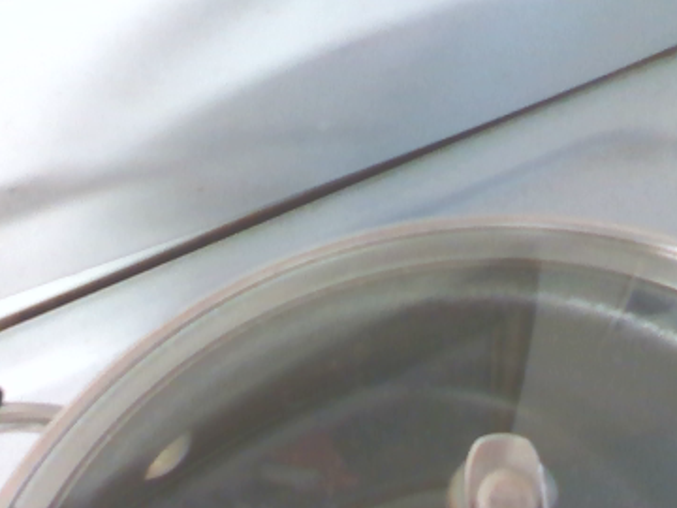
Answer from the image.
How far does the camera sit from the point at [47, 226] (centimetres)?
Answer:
28.1 cm.
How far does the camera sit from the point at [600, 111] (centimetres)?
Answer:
33.4 cm.
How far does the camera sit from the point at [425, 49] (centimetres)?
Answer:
28.6 cm.
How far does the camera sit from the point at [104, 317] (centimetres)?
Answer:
30.1 cm.
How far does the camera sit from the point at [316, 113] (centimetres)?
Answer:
28.9 cm.
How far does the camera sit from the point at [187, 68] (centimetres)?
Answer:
25.2 cm.
